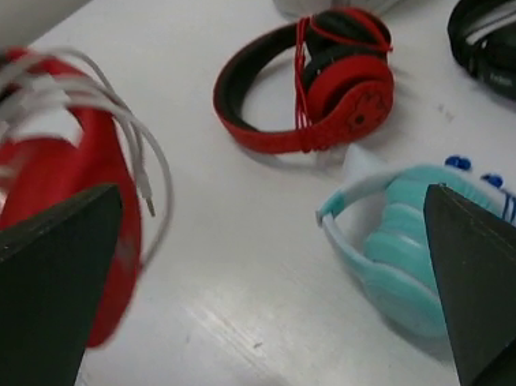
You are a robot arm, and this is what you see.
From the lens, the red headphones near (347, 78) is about 18.2 inches away.
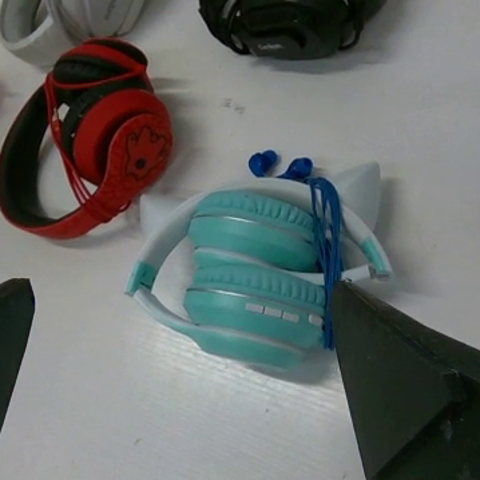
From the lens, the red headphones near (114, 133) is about 15.5 inches away.
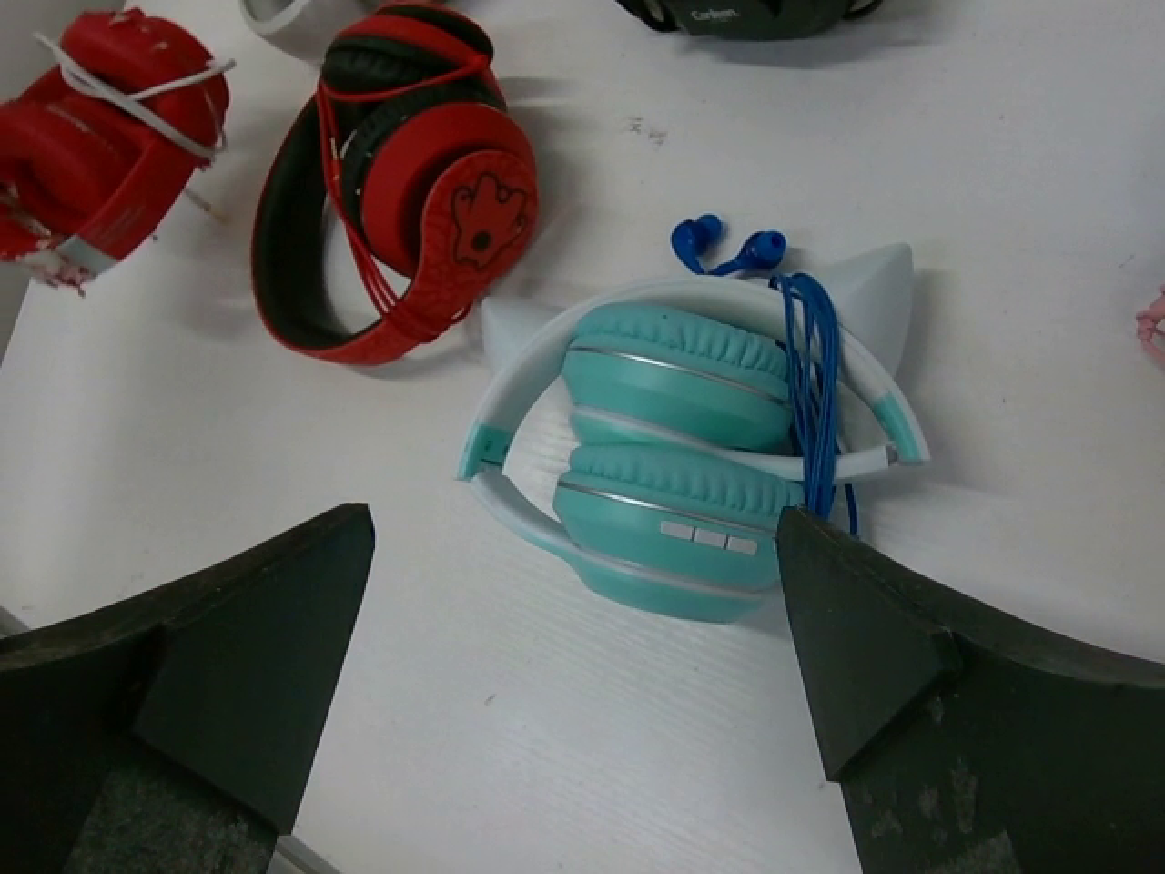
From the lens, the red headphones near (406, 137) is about 11.5 inches away.
